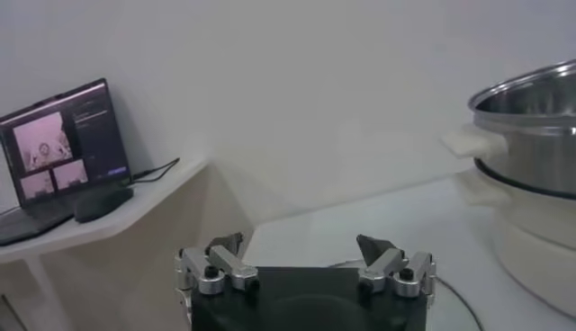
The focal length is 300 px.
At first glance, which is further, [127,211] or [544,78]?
[127,211]

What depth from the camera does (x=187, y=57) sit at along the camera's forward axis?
2.257 feet

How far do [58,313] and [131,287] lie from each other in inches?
12.28

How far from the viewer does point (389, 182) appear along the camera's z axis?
2.296 ft

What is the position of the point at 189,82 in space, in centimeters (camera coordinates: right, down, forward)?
(-23.8, -20.1, 70.4)

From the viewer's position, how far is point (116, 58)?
0.71 metres

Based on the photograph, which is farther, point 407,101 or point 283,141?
point 283,141

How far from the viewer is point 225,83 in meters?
0.69

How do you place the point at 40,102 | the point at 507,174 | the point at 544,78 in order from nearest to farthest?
the point at 507,174 → the point at 544,78 → the point at 40,102

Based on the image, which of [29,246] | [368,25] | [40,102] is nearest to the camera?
[29,246]

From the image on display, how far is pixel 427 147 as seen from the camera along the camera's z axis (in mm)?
667

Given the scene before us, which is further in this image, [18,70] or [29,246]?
[18,70]

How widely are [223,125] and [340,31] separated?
0.34 m

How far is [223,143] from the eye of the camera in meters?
0.73

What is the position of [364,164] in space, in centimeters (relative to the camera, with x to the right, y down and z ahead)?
(17.6, -0.6, 69.8)

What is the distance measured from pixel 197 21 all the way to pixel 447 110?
0.59 meters

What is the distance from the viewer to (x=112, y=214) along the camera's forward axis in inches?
18.58

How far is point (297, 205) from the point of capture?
0.75m

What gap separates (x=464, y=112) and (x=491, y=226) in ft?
0.90

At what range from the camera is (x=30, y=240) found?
0.48 meters

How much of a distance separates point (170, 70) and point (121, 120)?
19.4 cm

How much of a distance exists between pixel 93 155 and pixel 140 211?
38.4 cm

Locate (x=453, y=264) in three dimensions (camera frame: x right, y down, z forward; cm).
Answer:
(23.8, 14.2, 42.7)
